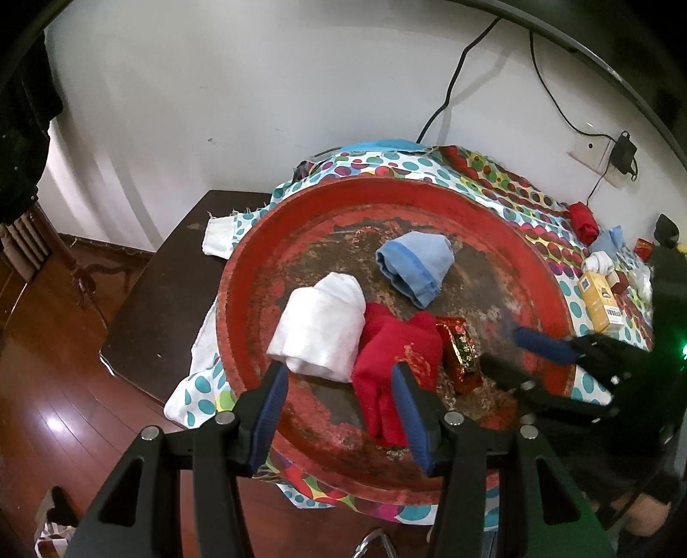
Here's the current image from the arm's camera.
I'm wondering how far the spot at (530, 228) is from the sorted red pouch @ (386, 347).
338mm.
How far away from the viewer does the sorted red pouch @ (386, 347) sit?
157mm.
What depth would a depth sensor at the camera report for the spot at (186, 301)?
396mm.
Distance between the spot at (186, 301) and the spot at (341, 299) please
340mm.
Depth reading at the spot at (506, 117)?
303mm.
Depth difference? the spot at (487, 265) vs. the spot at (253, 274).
35mm.
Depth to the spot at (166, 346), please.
347mm.
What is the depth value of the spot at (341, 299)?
178mm.
